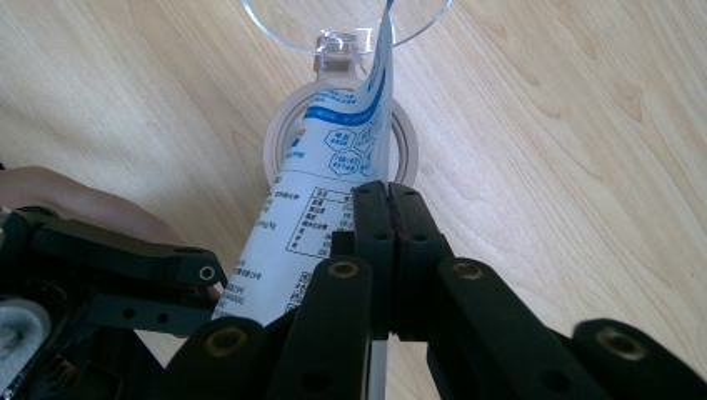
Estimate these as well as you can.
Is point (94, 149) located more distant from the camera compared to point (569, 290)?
no
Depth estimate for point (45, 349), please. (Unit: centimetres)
9.7 cm
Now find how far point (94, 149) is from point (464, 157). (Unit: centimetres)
27.2 cm
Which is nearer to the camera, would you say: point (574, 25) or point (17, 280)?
point (17, 280)
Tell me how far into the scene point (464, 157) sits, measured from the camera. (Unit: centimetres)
28.7 cm
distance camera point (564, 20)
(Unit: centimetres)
29.9 cm
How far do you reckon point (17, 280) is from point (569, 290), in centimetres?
34.1 cm
